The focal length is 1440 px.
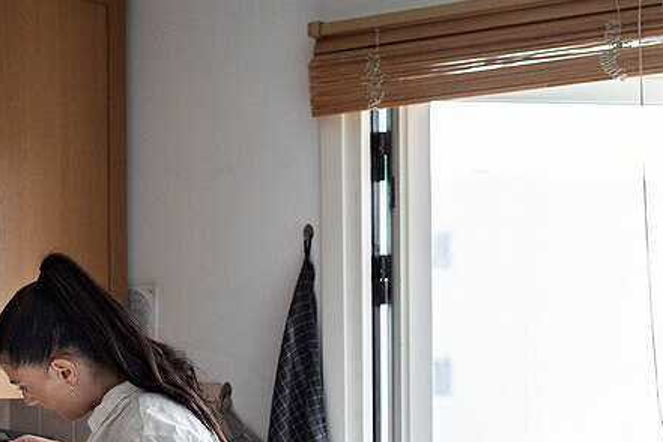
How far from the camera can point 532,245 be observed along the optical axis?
324 centimetres

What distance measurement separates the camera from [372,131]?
3270 mm

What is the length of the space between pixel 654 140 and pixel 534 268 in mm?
382

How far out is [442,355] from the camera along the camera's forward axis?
322 cm

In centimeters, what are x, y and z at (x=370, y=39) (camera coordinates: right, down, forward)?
(8, -40, 321)

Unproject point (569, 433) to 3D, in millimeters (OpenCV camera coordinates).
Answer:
(519, 468, 3207)

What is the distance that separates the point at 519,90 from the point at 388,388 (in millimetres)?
721

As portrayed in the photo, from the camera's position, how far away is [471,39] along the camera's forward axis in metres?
3.08

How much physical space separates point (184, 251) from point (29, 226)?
41 cm

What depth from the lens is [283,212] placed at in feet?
11.0

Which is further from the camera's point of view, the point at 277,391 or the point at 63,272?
the point at 277,391

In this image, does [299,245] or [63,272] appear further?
[299,245]

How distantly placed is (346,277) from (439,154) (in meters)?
0.34

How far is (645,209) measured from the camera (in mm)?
3079

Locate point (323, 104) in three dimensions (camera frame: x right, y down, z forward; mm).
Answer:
(-18, -261, 3257)

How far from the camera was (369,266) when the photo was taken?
3233 millimetres

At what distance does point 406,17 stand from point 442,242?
50 centimetres

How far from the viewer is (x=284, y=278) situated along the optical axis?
3331 millimetres

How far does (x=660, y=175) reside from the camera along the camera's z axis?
3.11 m

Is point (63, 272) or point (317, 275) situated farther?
point (317, 275)

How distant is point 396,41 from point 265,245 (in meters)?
0.57
